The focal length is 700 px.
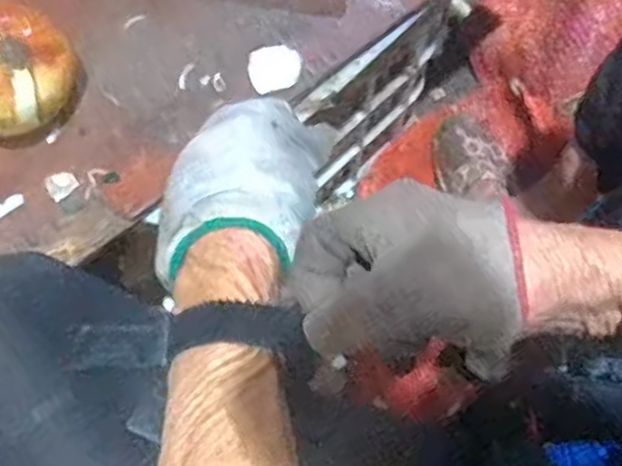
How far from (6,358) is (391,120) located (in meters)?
0.49

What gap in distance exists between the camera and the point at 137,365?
0.33 meters

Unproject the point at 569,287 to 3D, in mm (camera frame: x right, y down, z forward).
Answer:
(101, 21, 274)

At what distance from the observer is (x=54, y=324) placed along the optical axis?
0.33m

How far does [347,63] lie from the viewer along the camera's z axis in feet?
1.73

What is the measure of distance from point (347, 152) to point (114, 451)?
0.46 meters

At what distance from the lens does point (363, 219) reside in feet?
0.96

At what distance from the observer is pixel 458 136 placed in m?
0.77

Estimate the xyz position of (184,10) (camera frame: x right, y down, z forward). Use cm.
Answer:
(-9.5, -16.8, 52.3)

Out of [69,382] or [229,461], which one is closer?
[229,461]

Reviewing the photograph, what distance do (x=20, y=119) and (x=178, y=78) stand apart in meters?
0.11

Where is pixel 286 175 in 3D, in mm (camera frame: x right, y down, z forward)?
(-12, -29, 354)

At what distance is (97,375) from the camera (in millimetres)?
325

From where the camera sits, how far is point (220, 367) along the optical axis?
0.28 m

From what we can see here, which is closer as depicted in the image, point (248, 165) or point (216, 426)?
point (216, 426)

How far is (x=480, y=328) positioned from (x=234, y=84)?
30.3 centimetres

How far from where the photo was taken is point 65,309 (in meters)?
0.34

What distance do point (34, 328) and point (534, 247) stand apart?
0.23m

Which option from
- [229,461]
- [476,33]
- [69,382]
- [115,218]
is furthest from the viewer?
[476,33]

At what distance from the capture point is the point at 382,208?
0.29m

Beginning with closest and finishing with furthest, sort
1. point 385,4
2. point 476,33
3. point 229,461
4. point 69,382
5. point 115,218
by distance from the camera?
point 229,461, point 69,382, point 115,218, point 385,4, point 476,33

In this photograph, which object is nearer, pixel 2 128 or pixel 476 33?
pixel 2 128

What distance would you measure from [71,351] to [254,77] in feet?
0.82
